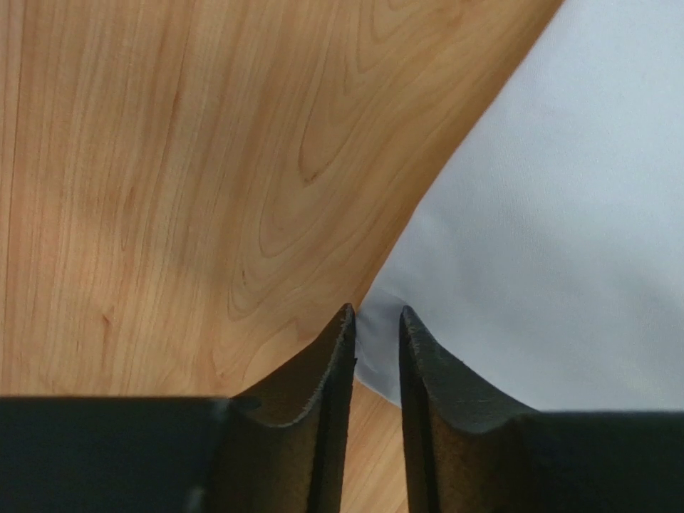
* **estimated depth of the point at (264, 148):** 0.143 meters.
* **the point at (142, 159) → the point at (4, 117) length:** 0.054 meters.
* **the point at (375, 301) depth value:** 0.149 meters.
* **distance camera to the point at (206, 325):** 0.180 meters.
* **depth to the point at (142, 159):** 0.159 meters.
